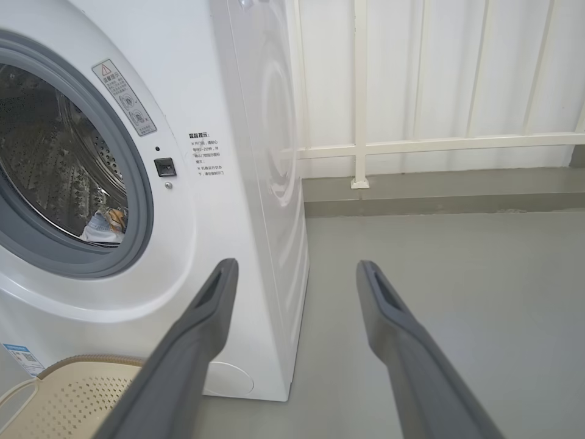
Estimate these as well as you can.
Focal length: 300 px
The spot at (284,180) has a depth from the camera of 21.3 inches.
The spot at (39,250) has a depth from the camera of 18.7 inches.
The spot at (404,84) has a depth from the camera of 40.2 inches.
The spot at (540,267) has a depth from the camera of 30.4 inches.
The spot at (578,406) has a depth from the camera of 18.6 inches.
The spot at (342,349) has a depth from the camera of 25.1 inches.
